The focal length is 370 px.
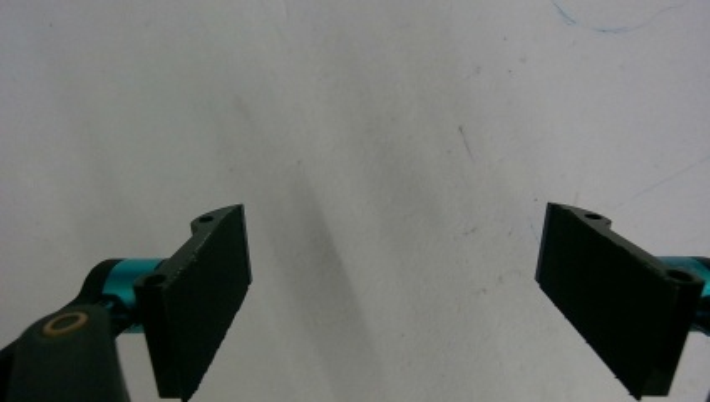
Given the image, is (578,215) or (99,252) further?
(99,252)

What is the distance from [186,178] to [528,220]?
14.8cm

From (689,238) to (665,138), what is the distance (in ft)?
0.163

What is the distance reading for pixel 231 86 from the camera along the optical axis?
147 mm

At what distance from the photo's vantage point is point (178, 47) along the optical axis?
144mm

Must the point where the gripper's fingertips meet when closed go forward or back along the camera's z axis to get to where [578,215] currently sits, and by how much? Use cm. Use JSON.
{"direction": "back", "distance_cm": 2.5}

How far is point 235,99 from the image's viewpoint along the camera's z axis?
0.483 ft

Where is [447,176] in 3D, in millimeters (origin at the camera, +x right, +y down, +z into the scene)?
(41, -10, 158)

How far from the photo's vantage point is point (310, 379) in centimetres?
15.4

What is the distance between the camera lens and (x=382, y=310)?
15.7 cm

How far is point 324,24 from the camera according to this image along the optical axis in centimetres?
15.0

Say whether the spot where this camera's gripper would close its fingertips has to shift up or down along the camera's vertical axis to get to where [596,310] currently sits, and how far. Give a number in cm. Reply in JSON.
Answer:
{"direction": "down", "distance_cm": 1.8}

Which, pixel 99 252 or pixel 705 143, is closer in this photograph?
pixel 99 252

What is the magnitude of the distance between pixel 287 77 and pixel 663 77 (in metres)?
0.174

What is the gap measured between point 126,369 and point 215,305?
4.10 inches

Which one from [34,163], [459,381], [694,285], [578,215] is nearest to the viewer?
[694,285]

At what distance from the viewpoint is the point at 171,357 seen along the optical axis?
0.203 feet

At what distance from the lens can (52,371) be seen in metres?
0.046

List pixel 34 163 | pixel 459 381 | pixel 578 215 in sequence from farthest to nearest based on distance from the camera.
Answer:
pixel 459 381 → pixel 34 163 → pixel 578 215

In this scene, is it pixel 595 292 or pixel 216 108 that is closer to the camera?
pixel 595 292

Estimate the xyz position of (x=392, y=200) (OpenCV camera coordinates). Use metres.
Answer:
(0.016, 0.000, 0.156)

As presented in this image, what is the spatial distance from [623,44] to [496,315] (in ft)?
0.452

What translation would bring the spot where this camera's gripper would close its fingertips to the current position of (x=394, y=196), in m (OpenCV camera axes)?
(0.008, -0.008, 0.044)

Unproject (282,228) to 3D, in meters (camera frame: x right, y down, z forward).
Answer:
(-0.030, 0.012, 0.151)

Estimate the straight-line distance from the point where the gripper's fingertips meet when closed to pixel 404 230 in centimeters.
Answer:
4.7

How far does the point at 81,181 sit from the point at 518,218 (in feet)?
0.598

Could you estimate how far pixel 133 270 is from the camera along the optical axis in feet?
0.232
